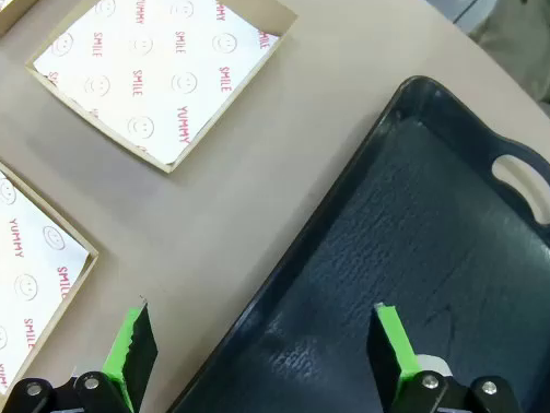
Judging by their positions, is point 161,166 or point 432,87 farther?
point 432,87

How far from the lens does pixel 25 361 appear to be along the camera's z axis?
205 mm

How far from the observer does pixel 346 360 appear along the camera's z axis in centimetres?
24.5

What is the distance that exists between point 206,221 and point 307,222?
6.4 cm

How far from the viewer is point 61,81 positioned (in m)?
0.24

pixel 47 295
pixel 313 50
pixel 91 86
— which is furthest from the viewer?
pixel 313 50

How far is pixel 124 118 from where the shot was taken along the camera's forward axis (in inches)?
9.64

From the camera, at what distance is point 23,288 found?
0.21 meters

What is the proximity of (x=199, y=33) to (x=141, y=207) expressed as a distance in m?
0.13

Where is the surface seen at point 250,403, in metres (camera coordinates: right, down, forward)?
(-0.014, 0.124, 0.229)

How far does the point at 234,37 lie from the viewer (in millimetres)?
267

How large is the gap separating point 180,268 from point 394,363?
165 millimetres

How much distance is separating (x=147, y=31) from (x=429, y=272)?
26.6cm

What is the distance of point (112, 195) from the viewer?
9.42 inches

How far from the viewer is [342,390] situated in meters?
0.24

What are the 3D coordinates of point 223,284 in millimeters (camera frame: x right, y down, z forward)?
(-32, 49, 243)

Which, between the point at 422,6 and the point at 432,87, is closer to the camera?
the point at 432,87

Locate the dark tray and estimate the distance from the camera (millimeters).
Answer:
[426, 252], 268 millimeters
